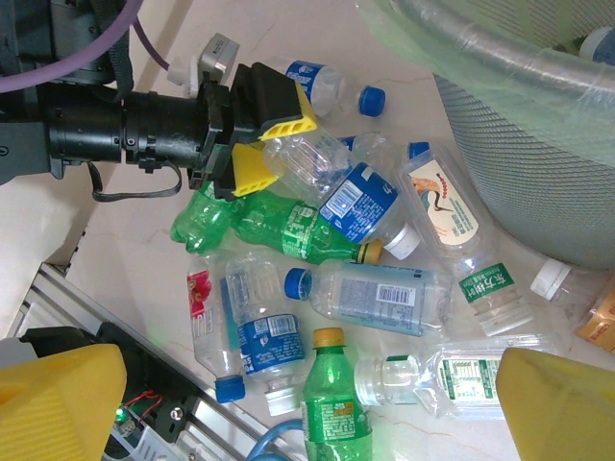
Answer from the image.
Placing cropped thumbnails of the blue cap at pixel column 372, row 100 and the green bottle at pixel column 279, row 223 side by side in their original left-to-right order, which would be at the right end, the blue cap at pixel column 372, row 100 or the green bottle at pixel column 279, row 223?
The blue cap.
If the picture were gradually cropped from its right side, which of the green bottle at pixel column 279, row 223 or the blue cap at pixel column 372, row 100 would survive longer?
The green bottle.
